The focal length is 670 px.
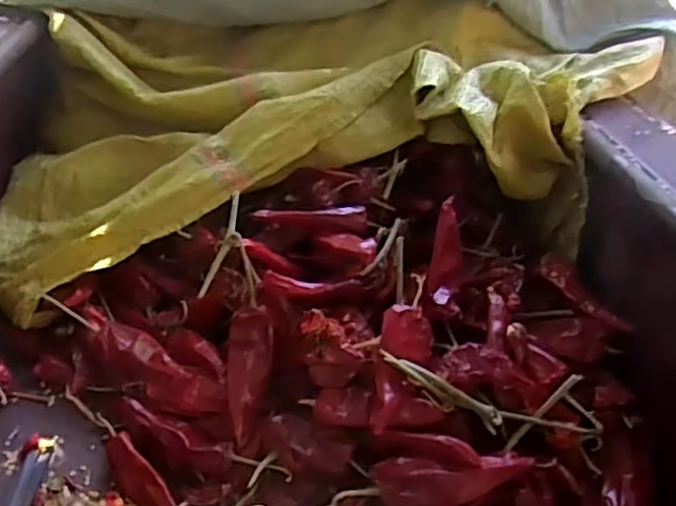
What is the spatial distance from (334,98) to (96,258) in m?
0.255

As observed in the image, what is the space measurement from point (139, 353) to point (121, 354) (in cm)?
1.6

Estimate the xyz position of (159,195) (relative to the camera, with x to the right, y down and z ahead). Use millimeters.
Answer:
(-157, -50, 576)

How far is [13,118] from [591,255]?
1.836ft

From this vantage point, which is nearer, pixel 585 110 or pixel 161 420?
pixel 161 420

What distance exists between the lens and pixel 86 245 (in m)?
0.560

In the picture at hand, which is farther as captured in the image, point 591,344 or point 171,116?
point 171,116

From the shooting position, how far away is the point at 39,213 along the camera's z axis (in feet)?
2.042

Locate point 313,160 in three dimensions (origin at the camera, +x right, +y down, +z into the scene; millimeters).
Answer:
(-23, -85, 618)

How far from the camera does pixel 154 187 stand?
591mm

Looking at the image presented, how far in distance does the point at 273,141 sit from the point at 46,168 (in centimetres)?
23.1

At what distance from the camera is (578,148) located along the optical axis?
0.582 m

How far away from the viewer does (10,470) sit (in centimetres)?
47.2

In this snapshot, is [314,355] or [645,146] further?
[645,146]

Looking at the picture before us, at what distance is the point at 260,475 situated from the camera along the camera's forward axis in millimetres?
486

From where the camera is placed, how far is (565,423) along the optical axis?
1.605 feet

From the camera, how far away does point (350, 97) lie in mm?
615

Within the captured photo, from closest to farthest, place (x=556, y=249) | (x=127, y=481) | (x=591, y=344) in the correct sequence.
(x=127, y=481) < (x=591, y=344) < (x=556, y=249)

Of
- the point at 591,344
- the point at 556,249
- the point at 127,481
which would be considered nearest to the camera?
the point at 127,481

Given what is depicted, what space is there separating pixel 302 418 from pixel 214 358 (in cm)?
8.1

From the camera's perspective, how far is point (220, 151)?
599mm

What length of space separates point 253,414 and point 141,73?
15.32 inches

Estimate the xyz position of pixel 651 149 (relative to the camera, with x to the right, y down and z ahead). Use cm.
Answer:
(24.4, -8.1, 56.4)
